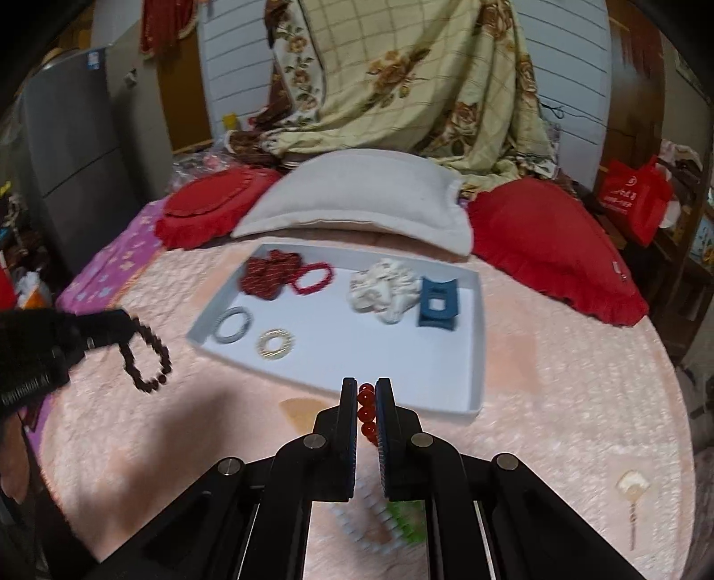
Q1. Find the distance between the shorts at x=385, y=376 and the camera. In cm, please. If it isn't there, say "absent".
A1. absent

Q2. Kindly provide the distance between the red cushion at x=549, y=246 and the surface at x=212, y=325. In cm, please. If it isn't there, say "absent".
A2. roughly 51.9 cm

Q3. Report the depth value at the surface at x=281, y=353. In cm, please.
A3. roughly 30.1 cm

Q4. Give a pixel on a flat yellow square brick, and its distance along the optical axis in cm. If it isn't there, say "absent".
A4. absent

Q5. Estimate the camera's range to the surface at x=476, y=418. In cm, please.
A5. roughly 24.0 cm

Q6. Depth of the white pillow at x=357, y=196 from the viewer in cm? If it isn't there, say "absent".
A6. roughly 40.5 cm

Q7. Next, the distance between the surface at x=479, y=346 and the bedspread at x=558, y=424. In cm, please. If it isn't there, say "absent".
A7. roughly 13.0 cm

